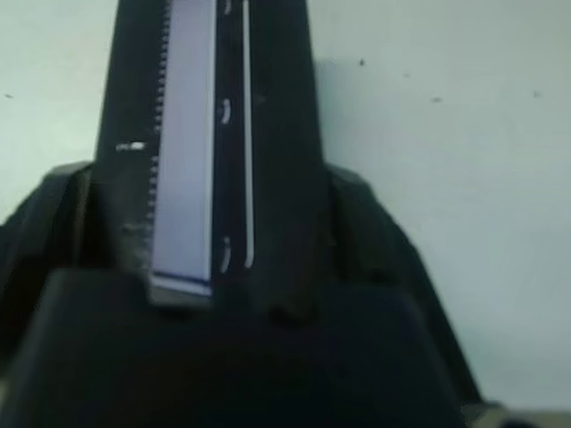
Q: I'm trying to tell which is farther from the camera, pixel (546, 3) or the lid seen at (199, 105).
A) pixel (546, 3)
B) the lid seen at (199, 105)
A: A) pixel (546, 3)
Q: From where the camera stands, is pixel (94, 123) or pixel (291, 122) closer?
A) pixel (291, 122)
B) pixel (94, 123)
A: A) pixel (291, 122)
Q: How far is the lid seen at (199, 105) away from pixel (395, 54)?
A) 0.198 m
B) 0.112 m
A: B) 0.112 m
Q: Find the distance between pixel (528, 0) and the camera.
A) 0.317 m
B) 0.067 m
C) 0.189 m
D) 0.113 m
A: C) 0.189 m
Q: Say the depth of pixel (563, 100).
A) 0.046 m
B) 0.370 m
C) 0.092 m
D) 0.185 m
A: D) 0.185 m
